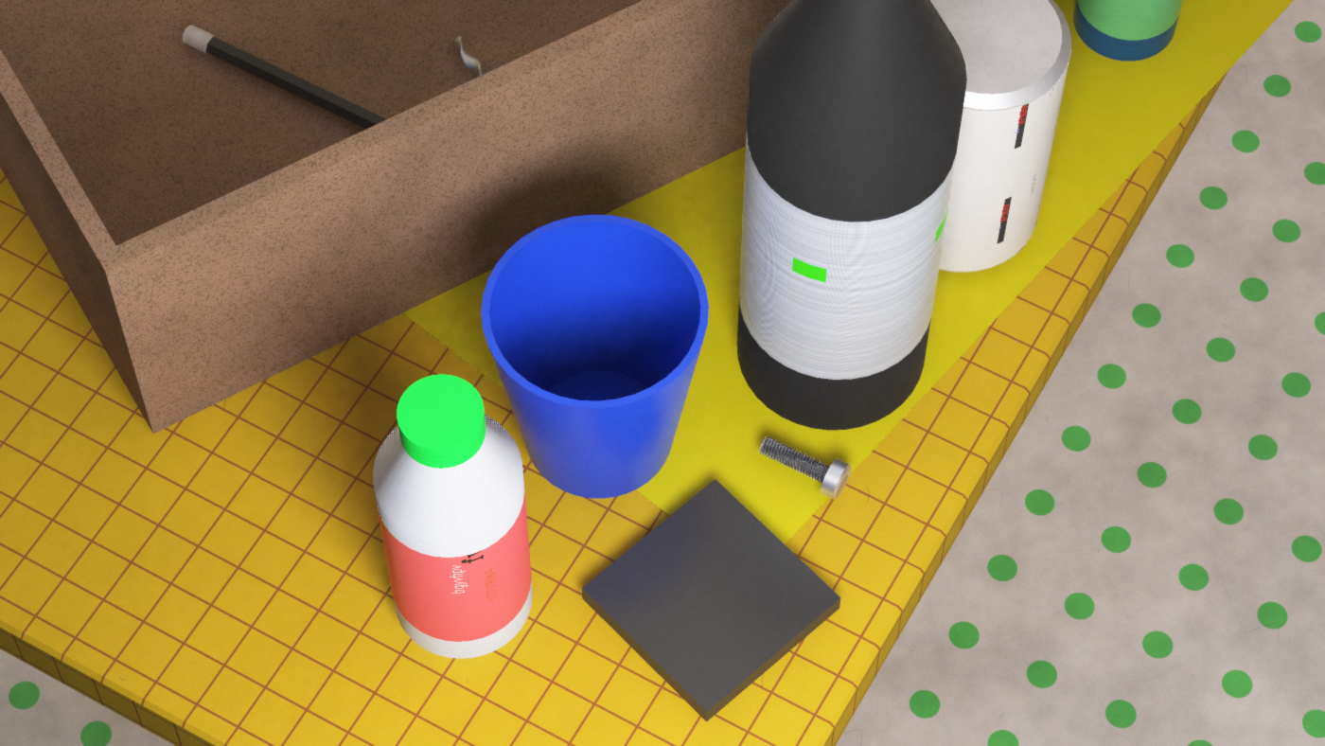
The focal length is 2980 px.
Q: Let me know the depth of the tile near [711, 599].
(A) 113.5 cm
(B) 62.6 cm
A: A
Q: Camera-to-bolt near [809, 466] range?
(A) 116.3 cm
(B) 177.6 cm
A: A
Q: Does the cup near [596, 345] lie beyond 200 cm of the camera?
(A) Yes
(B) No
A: B
